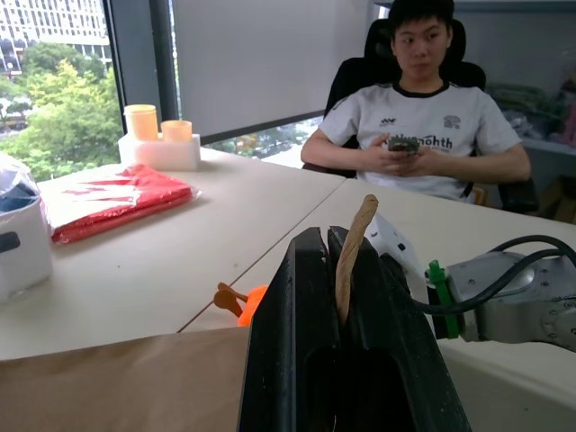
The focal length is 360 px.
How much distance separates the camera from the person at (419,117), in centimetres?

97.6 centimetres from the camera.

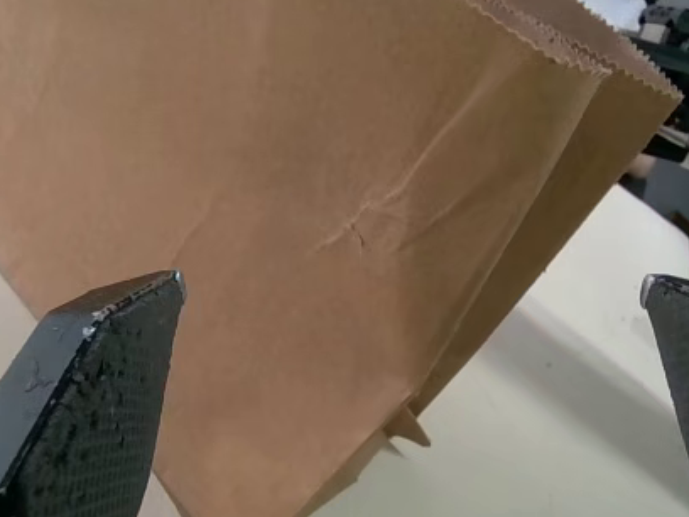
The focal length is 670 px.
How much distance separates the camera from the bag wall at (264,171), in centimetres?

15.6 centimetres from the camera.

